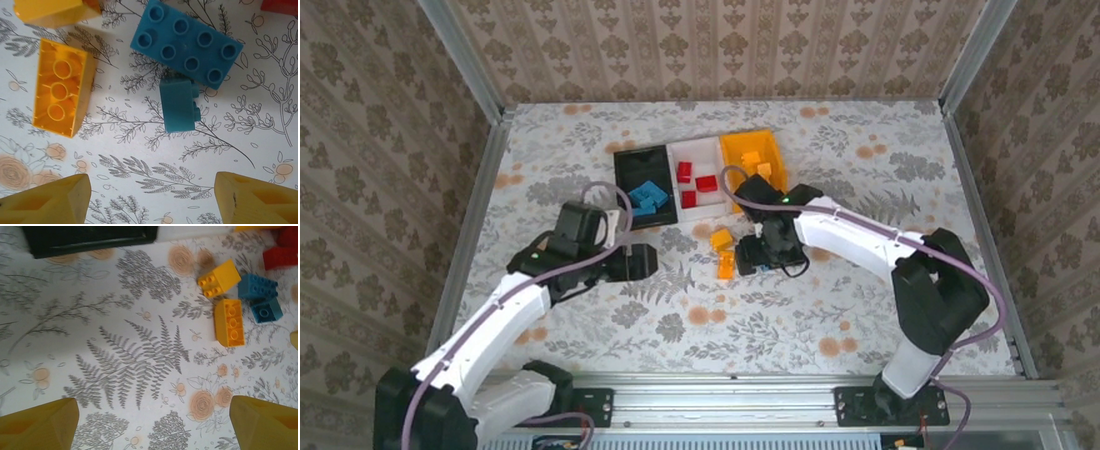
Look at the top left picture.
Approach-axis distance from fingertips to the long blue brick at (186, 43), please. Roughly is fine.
5 cm.
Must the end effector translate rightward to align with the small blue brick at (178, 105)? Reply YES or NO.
YES.
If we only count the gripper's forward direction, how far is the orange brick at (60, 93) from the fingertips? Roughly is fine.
5 cm.
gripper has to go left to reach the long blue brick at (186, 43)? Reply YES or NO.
NO.
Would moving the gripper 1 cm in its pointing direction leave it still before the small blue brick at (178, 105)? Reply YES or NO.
YES.
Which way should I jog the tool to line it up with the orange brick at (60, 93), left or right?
Left.
